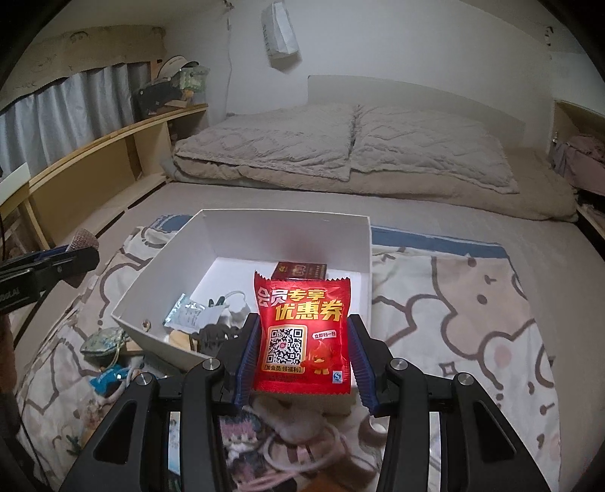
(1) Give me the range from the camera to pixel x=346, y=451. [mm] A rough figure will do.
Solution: 182 mm
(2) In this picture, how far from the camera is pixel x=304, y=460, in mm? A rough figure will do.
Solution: 173 mm
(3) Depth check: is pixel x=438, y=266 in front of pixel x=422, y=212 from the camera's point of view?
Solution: Yes
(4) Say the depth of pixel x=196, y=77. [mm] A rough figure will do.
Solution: 798 mm
